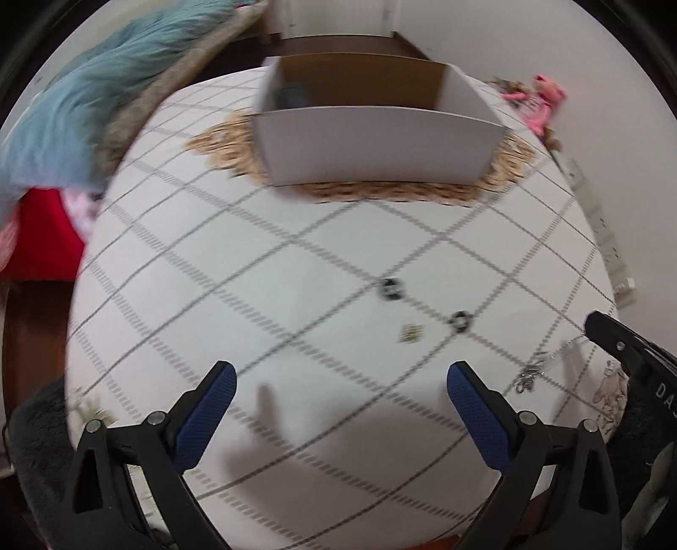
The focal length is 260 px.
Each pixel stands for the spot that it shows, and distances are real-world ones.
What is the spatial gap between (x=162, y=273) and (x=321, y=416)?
0.495 feet

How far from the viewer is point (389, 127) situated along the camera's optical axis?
141mm

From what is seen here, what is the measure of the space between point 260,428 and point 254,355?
44mm

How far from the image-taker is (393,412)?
13.5cm

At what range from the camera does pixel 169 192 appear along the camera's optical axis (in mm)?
189

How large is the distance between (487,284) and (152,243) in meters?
0.261

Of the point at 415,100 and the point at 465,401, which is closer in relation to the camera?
the point at 465,401

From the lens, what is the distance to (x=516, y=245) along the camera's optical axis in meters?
0.177

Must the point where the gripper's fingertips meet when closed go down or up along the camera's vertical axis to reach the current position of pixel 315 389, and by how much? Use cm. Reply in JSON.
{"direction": "down", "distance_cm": 2.3}

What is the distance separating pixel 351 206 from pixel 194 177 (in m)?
0.149

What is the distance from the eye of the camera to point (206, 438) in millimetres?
73

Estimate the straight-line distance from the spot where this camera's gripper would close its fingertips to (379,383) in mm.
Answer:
32

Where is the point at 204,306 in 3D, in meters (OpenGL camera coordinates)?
(-0.090, -0.013, -0.154)

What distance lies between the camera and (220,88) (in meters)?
0.263

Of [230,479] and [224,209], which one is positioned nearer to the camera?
[230,479]

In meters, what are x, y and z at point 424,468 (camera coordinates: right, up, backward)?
(0.050, -0.109, -0.122)

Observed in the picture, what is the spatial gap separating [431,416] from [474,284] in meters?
0.093

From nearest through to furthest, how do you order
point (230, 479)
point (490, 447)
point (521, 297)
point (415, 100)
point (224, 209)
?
point (490, 447) → point (230, 479) → point (521, 297) → point (224, 209) → point (415, 100)

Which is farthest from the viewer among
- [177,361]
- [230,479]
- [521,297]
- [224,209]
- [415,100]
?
[415,100]

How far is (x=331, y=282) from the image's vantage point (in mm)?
162

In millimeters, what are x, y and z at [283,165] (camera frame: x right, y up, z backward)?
(-41, 87, -167)

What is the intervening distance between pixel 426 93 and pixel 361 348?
0.259 metres

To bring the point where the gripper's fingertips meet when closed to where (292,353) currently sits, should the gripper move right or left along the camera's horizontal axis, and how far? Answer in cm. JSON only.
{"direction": "left", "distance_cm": 2.8}

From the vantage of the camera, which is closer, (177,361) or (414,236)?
(177,361)

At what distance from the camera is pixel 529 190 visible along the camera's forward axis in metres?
0.202

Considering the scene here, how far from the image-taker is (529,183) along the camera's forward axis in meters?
0.206

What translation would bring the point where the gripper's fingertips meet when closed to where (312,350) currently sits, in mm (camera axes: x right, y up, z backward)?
(-16, -2, -17)
